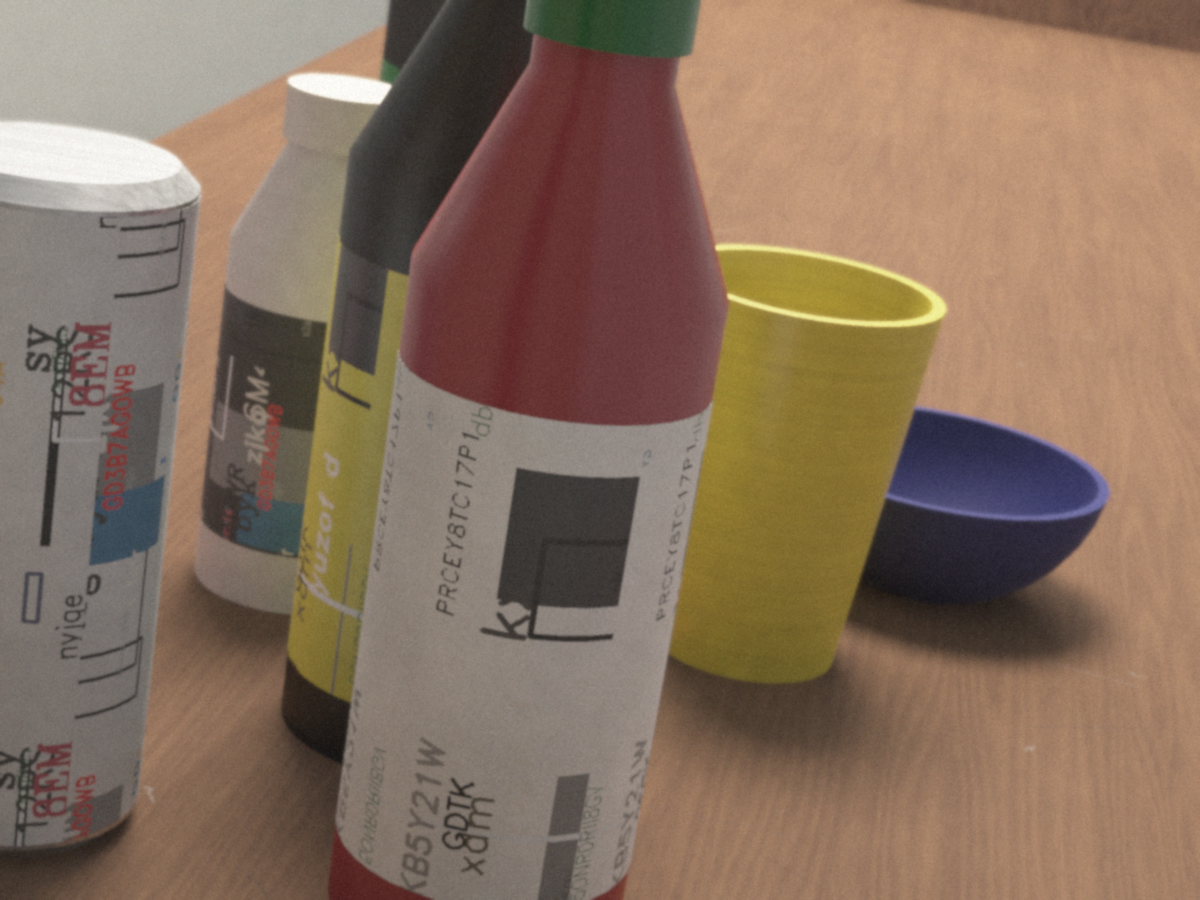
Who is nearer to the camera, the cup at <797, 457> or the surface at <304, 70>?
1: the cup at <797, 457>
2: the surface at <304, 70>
1: the cup at <797, 457>
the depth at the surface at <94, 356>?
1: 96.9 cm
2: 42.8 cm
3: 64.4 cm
2: 42.8 cm
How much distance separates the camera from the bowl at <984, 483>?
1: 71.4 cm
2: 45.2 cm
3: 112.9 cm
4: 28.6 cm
1: 71.4 cm
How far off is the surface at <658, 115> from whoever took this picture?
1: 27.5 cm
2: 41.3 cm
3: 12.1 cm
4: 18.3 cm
2: 41.3 cm
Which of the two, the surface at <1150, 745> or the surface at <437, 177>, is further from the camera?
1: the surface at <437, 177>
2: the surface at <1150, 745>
2: the surface at <1150, 745>
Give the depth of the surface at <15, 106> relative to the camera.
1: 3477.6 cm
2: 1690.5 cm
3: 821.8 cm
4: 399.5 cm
4: 399.5 cm
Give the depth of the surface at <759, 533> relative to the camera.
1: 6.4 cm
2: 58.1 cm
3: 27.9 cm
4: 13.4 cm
2: 58.1 cm
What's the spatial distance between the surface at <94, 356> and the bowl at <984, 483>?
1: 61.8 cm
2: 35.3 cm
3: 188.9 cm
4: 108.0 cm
2: 35.3 cm
